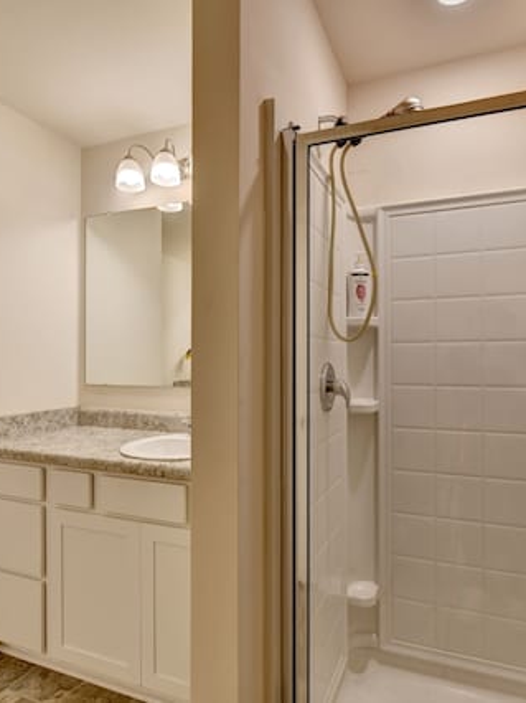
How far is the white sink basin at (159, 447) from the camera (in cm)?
197.5
